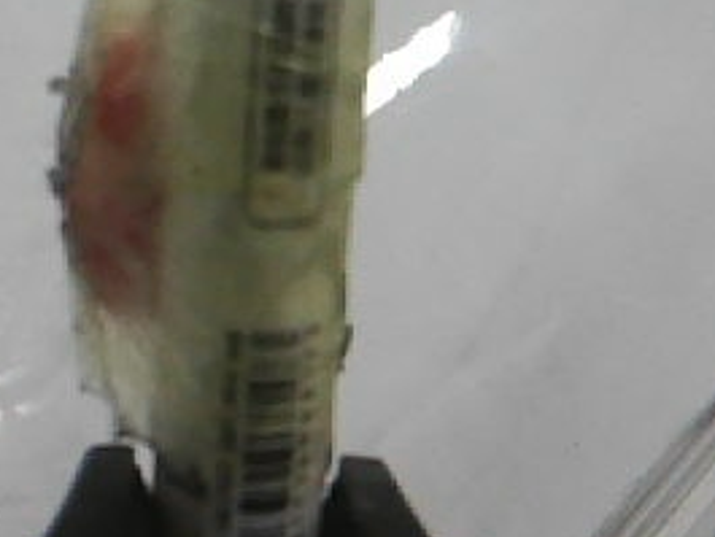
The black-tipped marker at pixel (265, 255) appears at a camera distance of 88 millimeters.
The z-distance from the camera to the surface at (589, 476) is 265 millimeters.
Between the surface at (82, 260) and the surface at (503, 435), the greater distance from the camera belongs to the surface at (503, 435).
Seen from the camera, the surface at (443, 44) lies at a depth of 265 millimeters.
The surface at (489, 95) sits 271 millimeters from the camera.
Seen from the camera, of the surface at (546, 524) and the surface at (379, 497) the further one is the surface at (546, 524).
